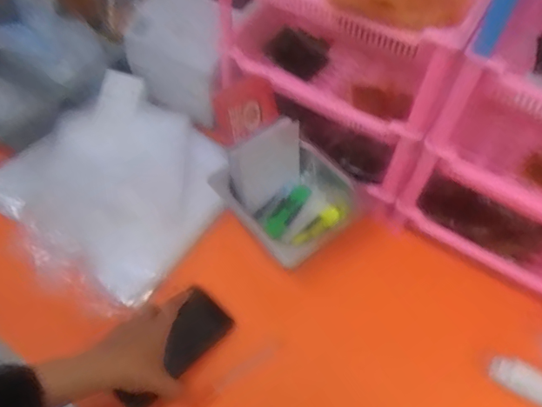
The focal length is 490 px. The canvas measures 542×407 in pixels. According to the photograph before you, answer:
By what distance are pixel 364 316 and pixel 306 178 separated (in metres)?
0.220

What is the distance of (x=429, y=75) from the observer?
520mm

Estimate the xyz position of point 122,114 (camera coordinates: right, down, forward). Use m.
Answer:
(-0.225, -0.135, 0.744)

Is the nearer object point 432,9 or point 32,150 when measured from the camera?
point 432,9

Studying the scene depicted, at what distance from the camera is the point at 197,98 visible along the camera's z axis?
0.780 m

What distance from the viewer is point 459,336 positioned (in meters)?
0.740

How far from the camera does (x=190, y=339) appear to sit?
1.928ft

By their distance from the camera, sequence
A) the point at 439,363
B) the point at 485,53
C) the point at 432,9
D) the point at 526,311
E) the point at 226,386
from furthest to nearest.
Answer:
the point at 439,363
the point at 526,311
the point at 226,386
the point at 432,9
the point at 485,53

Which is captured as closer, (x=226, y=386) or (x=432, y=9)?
(x=432, y=9)

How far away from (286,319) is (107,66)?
1.501 feet

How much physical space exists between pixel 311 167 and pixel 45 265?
0.379 m

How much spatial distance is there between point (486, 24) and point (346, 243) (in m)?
0.349

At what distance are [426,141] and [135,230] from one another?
1.321 feet

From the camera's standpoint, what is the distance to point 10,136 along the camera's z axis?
2.290 feet

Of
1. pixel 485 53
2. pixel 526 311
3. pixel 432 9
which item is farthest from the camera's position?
pixel 526 311

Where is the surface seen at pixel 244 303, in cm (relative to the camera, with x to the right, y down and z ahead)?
(-3.7, 13.6, 66.9)

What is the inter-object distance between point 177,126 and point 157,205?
5.38 inches

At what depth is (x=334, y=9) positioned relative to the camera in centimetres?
51.2

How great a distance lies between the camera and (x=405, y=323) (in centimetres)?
74.0

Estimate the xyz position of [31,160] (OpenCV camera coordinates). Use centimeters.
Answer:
(-33.1, -6.0, 68.2)

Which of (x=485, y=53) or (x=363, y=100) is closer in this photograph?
(x=485, y=53)

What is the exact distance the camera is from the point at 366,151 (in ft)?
2.443

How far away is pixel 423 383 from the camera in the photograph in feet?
2.530
